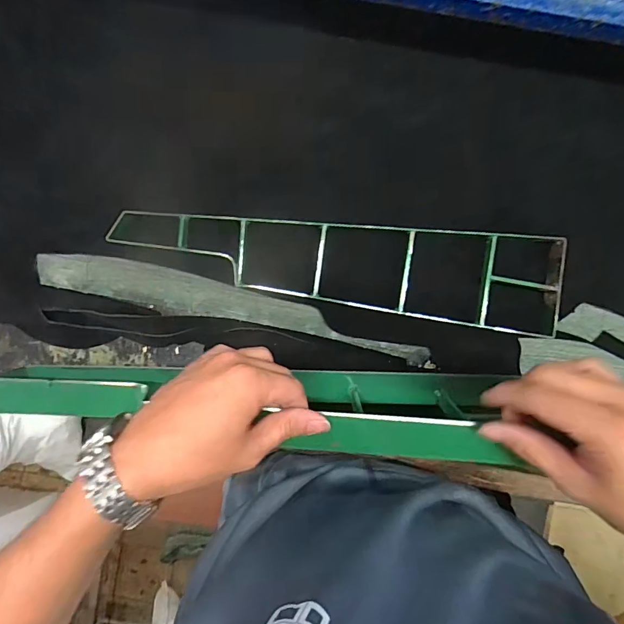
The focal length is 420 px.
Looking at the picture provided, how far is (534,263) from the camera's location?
0.485m

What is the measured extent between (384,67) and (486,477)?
0.482 metres

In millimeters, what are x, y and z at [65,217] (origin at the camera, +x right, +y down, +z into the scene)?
(-293, -112, 497)

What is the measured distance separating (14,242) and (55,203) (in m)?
0.066

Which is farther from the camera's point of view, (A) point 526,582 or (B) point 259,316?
(B) point 259,316

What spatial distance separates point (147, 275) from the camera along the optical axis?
0.496 meters

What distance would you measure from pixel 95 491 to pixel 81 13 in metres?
0.504

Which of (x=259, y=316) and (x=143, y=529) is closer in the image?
(x=259, y=316)

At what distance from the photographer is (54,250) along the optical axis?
19.64 inches

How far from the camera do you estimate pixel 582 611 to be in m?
0.235

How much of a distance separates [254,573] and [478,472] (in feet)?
1.115

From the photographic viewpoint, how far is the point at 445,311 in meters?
0.517

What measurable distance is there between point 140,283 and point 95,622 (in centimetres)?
154.1

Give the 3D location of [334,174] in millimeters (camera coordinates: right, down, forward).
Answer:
(26, -160, 489)

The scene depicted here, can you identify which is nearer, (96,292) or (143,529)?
(96,292)

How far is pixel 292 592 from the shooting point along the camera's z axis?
0.723ft

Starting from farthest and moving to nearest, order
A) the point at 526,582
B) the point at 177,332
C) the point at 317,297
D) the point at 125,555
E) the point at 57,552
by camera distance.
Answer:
the point at 125,555, the point at 177,332, the point at 317,297, the point at 526,582, the point at 57,552

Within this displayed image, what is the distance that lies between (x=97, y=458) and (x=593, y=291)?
52.8cm

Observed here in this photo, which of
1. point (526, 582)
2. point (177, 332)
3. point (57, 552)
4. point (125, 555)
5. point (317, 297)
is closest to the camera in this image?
point (57, 552)

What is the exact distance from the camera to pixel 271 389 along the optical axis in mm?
280

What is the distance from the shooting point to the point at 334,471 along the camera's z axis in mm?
392

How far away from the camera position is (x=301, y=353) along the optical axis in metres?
0.495

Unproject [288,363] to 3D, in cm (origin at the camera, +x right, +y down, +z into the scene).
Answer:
(-2.7, 6.1, 49.5)
